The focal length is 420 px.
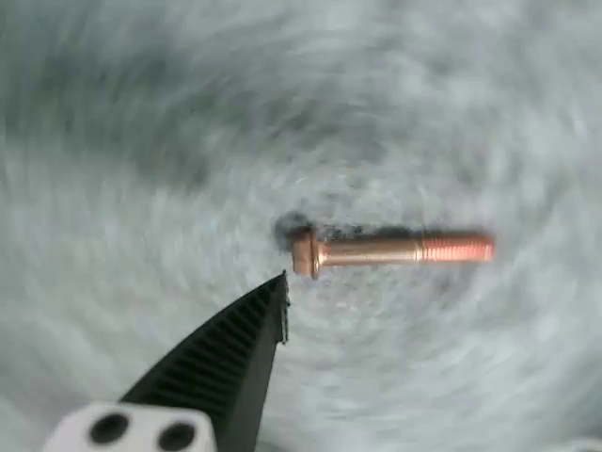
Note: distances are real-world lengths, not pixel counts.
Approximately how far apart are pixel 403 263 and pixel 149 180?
4.26 inches

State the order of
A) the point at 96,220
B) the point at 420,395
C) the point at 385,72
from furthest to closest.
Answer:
the point at 420,395, the point at 96,220, the point at 385,72

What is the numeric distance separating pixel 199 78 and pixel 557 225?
5.84 inches

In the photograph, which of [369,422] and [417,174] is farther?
[369,422]

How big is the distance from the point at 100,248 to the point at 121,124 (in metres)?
0.056

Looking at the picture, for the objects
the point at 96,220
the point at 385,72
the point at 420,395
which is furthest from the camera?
the point at 420,395

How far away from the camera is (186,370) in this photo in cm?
9.4

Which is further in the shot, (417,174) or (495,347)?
(495,347)

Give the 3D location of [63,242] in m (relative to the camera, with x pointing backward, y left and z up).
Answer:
(-0.185, 0.103, -0.006)

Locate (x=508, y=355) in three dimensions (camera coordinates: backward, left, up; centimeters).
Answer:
(-19.2, -9.3, -5.7)

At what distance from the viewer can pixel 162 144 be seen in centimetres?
16.6

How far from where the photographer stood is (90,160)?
0.170 metres

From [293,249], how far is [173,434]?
4.06 inches

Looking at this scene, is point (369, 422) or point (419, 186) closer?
point (419, 186)

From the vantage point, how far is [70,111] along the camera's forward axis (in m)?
0.163

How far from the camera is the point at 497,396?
201 millimetres

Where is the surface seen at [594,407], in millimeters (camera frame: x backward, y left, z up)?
(-200, -138, -85)

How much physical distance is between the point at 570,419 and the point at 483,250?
0.107 metres

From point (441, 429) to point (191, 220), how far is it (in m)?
0.158

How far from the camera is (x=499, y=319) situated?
18.5 centimetres

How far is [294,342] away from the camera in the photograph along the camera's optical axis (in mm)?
197

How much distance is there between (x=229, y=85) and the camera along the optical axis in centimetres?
15.6

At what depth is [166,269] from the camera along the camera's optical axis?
0.187 meters
